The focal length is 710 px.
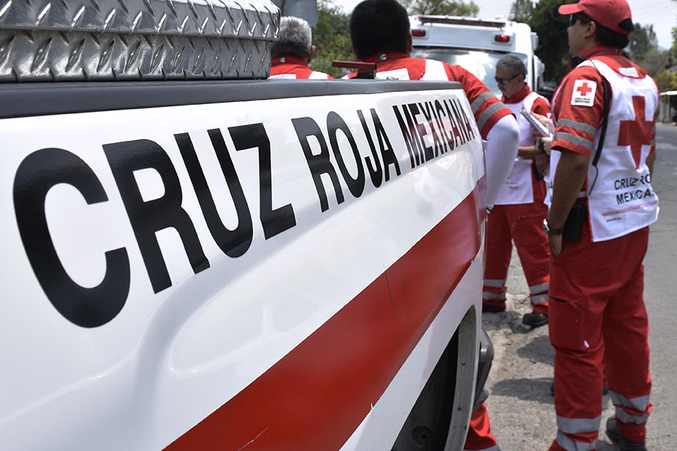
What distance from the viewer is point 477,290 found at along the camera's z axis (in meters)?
2.30

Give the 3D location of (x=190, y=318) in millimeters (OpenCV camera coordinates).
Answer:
(-182, 114, 870)

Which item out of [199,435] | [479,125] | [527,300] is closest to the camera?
[199,435]

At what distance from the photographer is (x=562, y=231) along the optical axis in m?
3.07

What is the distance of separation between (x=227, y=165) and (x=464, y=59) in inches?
330

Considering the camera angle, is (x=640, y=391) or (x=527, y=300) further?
(x=527, y=300)

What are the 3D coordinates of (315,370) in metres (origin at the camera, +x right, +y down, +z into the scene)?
(-0.04, 0.22, 1.09)

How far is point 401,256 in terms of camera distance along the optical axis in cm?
151

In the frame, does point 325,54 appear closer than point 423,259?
No

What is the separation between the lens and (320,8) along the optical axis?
95.8 ft

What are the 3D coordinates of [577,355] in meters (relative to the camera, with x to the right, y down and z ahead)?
(1.02, 0.55, 3.04)

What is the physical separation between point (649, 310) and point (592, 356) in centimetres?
262

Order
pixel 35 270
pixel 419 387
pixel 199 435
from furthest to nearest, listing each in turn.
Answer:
pixel 419 387
pixel 199 435
pixel 35 270

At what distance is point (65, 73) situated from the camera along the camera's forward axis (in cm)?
93

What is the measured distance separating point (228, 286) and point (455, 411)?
4.92ft

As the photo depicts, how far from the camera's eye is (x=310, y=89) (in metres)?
1.38

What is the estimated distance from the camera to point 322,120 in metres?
1.34

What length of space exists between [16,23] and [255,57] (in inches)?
23.5

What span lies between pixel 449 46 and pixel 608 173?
6.49 meters

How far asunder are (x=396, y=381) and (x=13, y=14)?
946 millimetres

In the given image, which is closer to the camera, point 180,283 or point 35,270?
point 35,270

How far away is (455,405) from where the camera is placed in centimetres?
226

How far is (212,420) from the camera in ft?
2.85
